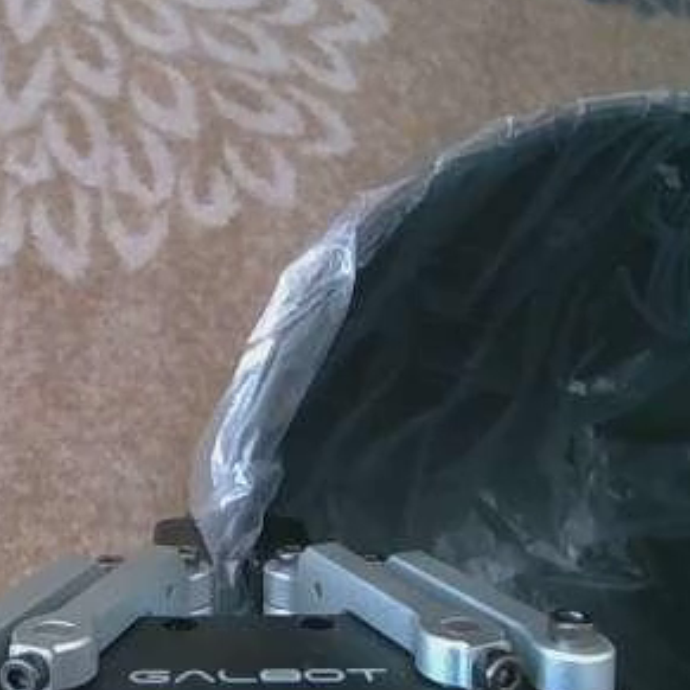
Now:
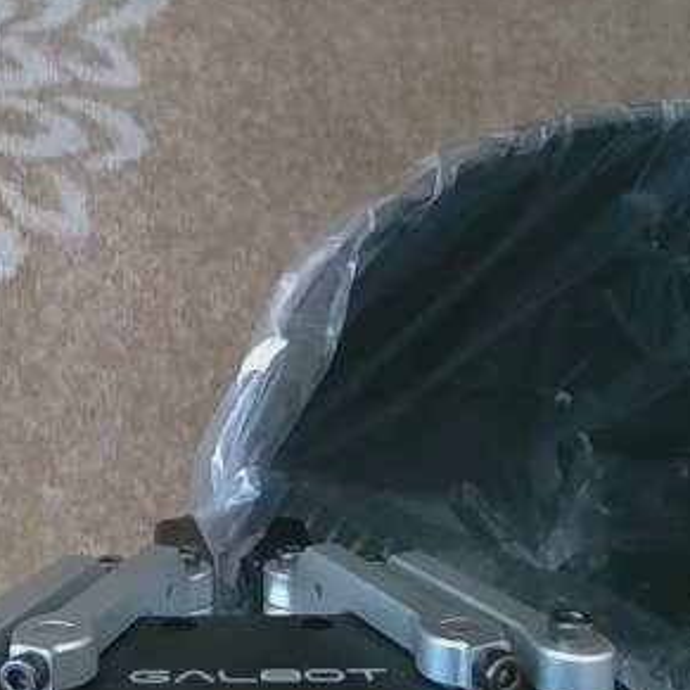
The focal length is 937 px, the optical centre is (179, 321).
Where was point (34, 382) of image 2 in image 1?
[227, 320]
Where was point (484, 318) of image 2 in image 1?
moved
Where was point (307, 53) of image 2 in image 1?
[497, 101]
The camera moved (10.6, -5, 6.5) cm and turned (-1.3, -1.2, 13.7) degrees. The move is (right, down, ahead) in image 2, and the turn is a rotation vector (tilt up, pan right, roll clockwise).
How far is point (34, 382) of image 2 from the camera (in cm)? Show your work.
Same point in image 1: (227, 320)
Lens distortion: small
Corrected for the turn = (227, 320) rotated by (1.3, 1.2, -13.7) degrees = (242, 285)
Disparity in x = 242 - 34 = 208 px
Pixels from centre = 242 - 179 = 63 px
Depth = (focal length × move right - pixels from centre × move ahead) / disparity = (937 × 10.6 - 63 × 6.5) / 208 = (9932.2 - 409.5) / 208 = 9522.7 / 208 = 45.8 cm
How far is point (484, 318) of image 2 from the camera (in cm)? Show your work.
Same point in image 1: it moved, so can't triangulate
Depth by eye ≈ 23.8 cm
